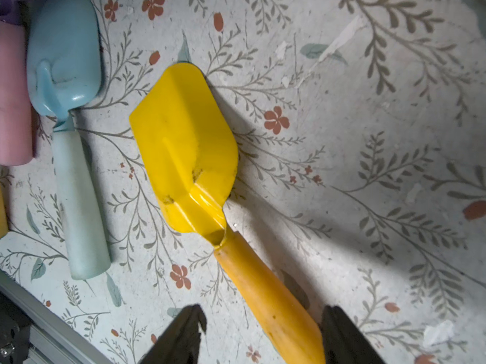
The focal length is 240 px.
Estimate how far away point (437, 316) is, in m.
0.12
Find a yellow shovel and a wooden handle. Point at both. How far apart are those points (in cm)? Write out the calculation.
Yellow shovel: at (186, 142), depth ≈ 12.8 cm
Wooden handle: at (290, 328), depth ≈ 12.3 cm
Offset in the image plane ≈ 10.3 cm
Depth offset = 12.8 − 12.3 = 0.5 cm
Total distance = √(offset in the image plane² + depth offset²) = √(10.3² + 0.5²) = 10.3 cm
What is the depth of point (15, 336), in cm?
25.4
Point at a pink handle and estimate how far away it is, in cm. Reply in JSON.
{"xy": [9, 110], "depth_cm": 18.5}
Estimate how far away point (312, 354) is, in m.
0.12
